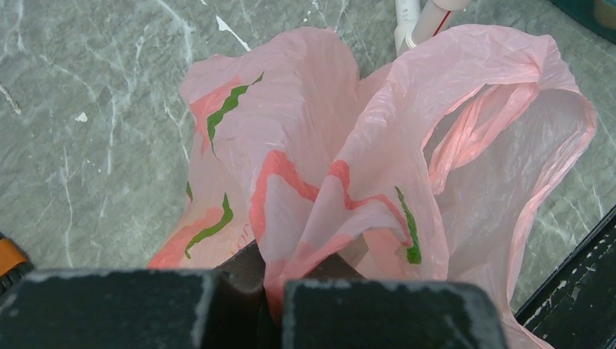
Point (572, 303) appears at a camera distance of 31.6 centimetres.
The camera's distance to point (587, 175) comes out to 34.2 centimetres.
The camera is separated from point (272, 276) by 7.6 centimetres.
In this photo, of point (353, 169) and point (160, 7), the one closer to the camera is point (353, 169).
The distance between the lens and point (49, 11) is 38.3 centimetres.
